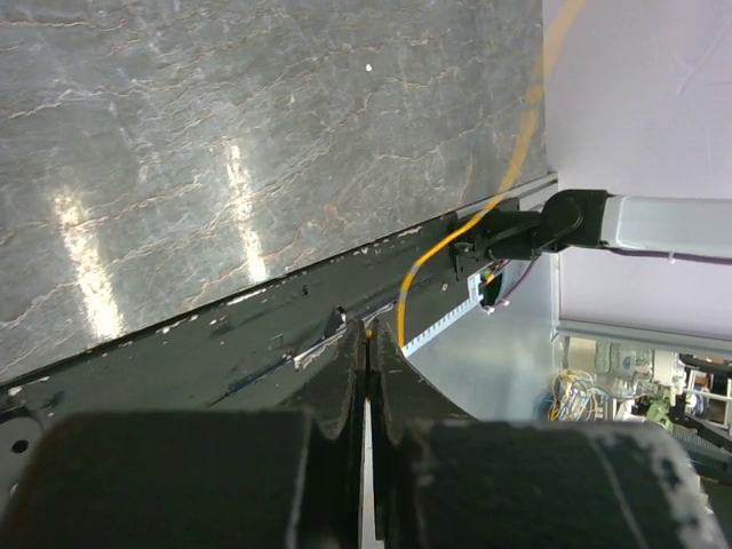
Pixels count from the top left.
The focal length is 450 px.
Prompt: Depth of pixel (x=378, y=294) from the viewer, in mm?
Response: 423 mm

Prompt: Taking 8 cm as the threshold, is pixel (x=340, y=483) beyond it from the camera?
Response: no

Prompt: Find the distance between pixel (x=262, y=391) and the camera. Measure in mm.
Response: 322 mm

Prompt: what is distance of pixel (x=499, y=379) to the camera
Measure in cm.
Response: 66.3 cm

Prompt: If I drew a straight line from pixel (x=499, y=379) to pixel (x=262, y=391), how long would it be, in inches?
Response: 17.3 in

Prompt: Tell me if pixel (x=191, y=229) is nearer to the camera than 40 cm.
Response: yes

